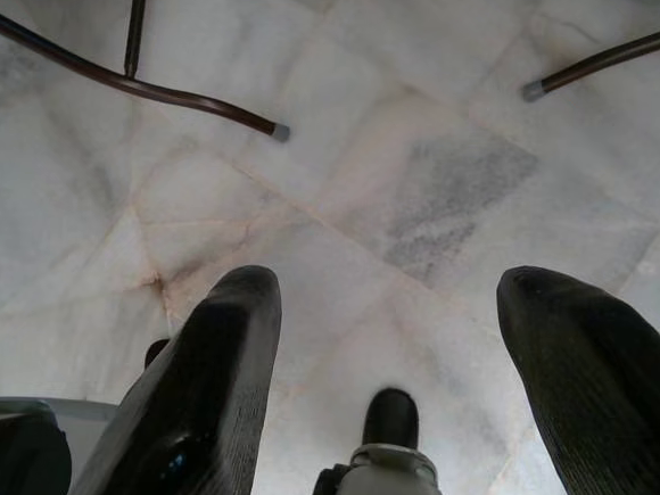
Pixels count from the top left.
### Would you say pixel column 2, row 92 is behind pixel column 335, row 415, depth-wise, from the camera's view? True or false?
True

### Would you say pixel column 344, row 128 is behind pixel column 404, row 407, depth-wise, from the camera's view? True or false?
True

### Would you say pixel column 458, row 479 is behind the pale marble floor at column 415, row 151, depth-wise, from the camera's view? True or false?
False

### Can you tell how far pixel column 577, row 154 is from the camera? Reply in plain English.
I'd estimate 26.1 in.

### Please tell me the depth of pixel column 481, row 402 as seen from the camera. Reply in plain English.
Its depth is about 24.3 in.

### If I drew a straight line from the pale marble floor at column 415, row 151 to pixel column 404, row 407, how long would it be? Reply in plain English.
I get 14.5 in.

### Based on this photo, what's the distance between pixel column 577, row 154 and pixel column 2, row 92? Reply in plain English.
It comes to 39.7 in.

